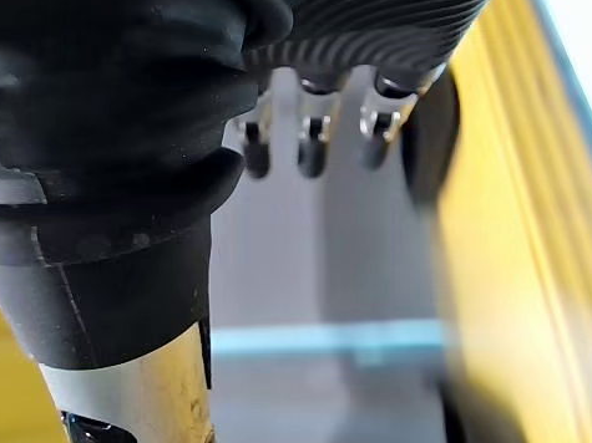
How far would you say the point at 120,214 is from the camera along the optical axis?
0.060 meters

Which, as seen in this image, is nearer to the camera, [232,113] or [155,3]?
[155,3]

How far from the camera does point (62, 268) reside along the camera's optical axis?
65 millimetres

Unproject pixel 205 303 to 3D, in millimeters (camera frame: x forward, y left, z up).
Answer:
(91, 23, -20)

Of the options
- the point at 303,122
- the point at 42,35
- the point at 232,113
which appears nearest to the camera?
the point at 42,35

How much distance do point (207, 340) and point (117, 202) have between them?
53mm

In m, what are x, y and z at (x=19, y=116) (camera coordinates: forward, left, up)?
(0.047, 0.037, 0.014)

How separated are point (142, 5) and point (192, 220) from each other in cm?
3.6

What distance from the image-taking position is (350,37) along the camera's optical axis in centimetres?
8.9

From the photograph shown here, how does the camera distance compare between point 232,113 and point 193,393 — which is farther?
point 193,393

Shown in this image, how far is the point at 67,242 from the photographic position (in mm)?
57

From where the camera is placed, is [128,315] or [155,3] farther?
[128,315]

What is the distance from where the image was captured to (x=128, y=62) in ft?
0.167

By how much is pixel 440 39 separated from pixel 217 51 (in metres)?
0.064

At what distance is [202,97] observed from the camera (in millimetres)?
61

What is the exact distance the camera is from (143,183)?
6.2 centimetres

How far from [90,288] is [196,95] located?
4.2cm

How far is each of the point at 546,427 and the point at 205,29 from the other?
0.233m

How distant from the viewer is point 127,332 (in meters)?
0.078

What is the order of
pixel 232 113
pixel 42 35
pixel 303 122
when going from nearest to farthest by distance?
pixel 42 35
pixel 232 113
pixel 303 122

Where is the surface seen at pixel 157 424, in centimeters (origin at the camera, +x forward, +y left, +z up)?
(9.1, 3.4, -5.1)

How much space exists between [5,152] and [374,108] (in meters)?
0.141

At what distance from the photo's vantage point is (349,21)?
0.083m
